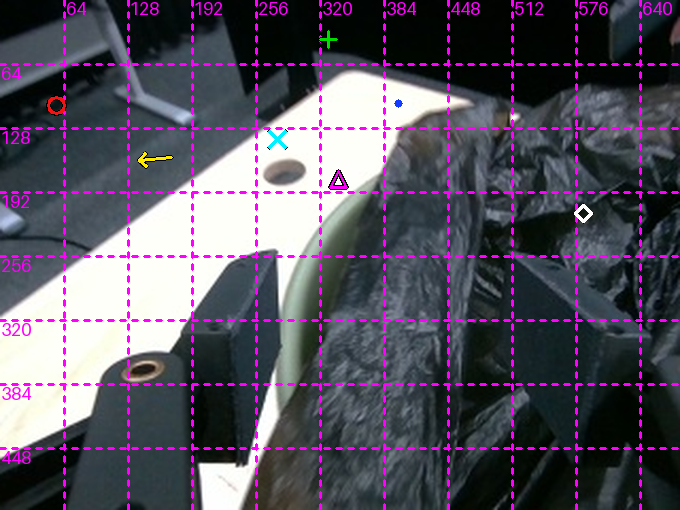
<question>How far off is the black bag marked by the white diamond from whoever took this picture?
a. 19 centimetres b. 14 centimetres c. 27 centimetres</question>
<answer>a.</answer>
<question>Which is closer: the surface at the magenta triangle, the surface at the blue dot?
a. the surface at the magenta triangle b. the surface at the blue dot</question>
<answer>a.</answer>
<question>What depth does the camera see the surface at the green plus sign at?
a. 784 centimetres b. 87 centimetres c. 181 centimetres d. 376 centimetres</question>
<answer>c.</answer>
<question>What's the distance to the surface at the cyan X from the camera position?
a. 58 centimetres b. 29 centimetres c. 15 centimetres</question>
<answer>a.</answer>
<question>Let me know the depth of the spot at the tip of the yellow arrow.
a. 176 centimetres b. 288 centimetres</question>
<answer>a.</answer>
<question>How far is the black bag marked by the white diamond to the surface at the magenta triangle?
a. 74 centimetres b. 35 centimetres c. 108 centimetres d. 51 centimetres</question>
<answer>b.</answer>
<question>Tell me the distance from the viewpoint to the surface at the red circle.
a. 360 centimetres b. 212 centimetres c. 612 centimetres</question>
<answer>b.</answer>
